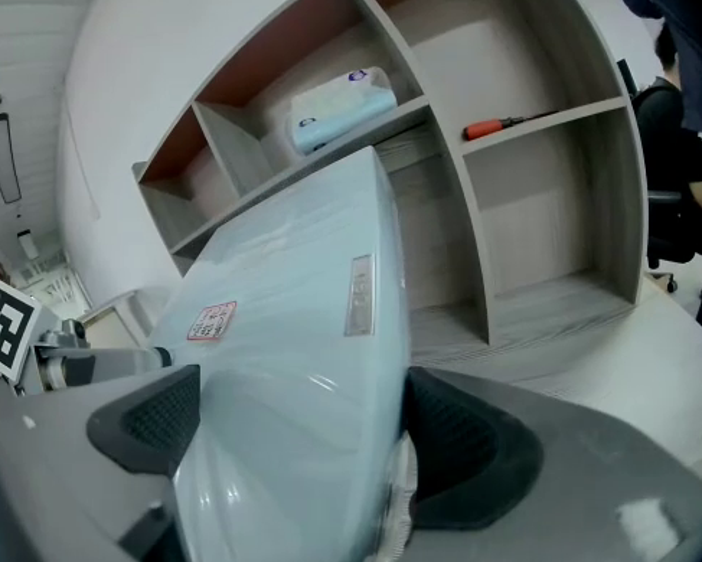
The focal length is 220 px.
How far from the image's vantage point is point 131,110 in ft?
1.244

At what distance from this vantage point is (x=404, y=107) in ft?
0.648

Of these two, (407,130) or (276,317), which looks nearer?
(276,317)

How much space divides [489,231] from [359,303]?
36.8cm

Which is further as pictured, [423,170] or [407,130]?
[423,170]

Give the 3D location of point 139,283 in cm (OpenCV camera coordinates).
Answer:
(-114.5, 3.1, 85.0)

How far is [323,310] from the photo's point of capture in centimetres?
9.1

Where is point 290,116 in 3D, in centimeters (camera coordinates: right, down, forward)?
(-7.2, -21.9, 23.5)

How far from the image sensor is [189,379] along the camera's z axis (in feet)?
0.222

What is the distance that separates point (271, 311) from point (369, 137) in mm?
256

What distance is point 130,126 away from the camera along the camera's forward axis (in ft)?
1.345

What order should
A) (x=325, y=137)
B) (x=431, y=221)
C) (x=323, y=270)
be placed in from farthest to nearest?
(x=431, y=221) → (x=325, y=137) → (x=323, y=270)

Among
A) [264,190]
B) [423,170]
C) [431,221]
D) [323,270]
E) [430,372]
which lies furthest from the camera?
[431,221]

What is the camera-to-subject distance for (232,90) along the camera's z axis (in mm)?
265

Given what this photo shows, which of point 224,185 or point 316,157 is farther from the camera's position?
point 224,185

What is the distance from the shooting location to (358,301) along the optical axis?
87 millimetres

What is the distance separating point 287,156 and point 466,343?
463 mm

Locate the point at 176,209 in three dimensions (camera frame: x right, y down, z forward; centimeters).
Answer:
(-46.4, -19.2, 45.0)

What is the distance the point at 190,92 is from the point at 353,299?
0.656 meters

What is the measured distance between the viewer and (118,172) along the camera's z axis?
1.721 ft

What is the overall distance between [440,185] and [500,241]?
5.69 inches

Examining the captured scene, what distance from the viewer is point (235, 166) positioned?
11.85 inches

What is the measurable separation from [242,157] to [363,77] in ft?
0.794
